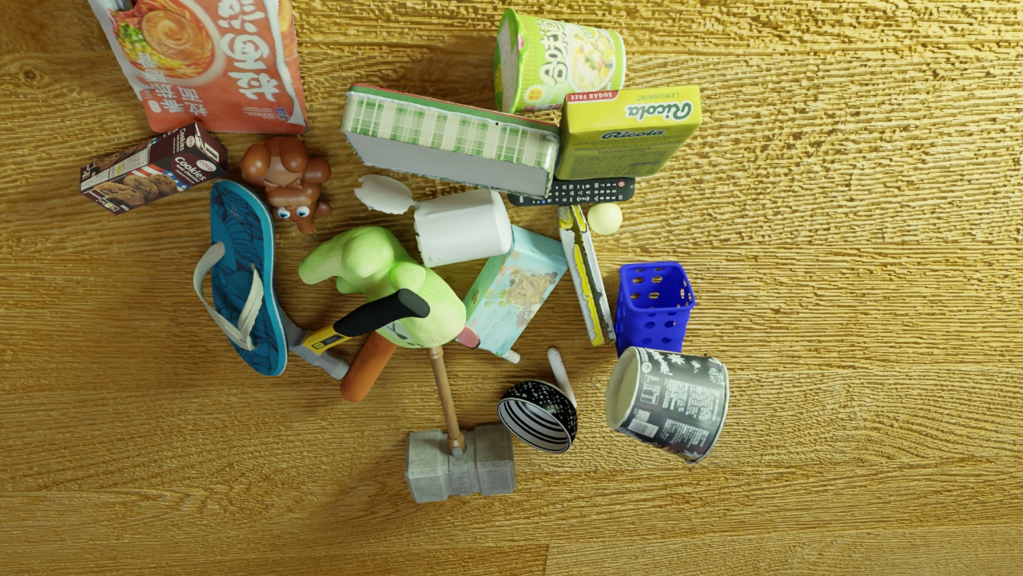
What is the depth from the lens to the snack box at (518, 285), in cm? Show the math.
Edge pixels: (541, 234), (481, 349)
Physical size across the line of sight: about 16.2 cm
Size in the image = sqrt((541 - 481)^2 + (349 - 234)^2) = 130 px
Focal length: about 730 px
Distance = focal length * physical size / size in the image = 730 * 16.2 / 130 = 91.0 cm
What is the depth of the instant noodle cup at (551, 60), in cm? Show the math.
Edge pixels: (494, 60), (626, 60)
Physical size across the line of sight: about 12.6 cm
Size in the image = 626 - 494 = 132 px
Distance = focal length * physical size / size in the image = 730 * 12.6 / 132 = 69.7 cm
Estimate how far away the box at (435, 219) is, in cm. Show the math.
Edge pixels: (357, 197), (509, 218)
Physical size across the line of sight: about 17.0 cm
Size in the image = sqrt((509 - 357)^2 + (218 - 197)^2) = 153 px
Distance = focal length * physical size / size in the image = 730 * 17.0 / 153 = 81.1 cm
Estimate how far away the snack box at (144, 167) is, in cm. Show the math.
Edge pixels: (82, 194), (220, 143)
Physical size across the line of sight: about 15.4 cm
Size in the image = sqrt((220 - 82)^2 + (194 - 143)^2) = 147 px
Distance = focal length * physical size / size in the image = 730 * 15.4 / 147 = 76.5 cm
